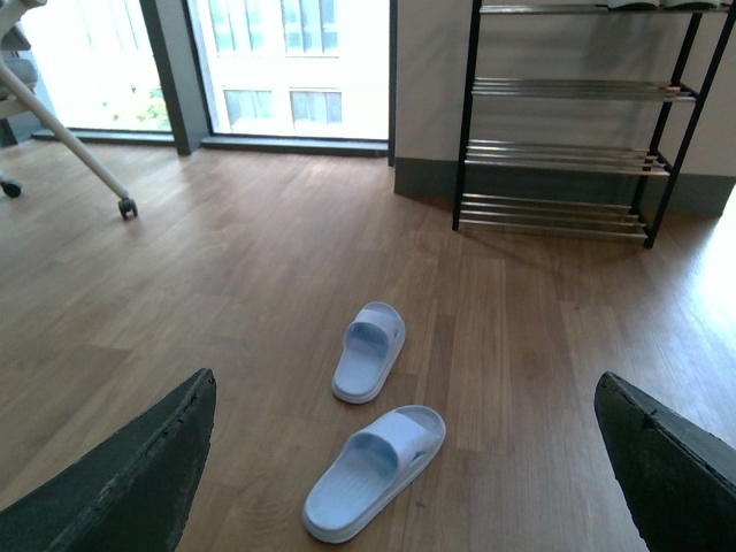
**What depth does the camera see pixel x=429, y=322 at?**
Around 92.1 centimeters

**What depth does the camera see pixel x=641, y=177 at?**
Around 129.1 centimeters

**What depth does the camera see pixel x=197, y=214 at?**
Around 137.0 centimeters

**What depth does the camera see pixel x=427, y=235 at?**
Around 124.5 centimeters

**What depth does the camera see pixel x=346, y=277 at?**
Around 107.1 centimeters

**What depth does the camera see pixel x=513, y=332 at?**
Around 89.4 centimeters

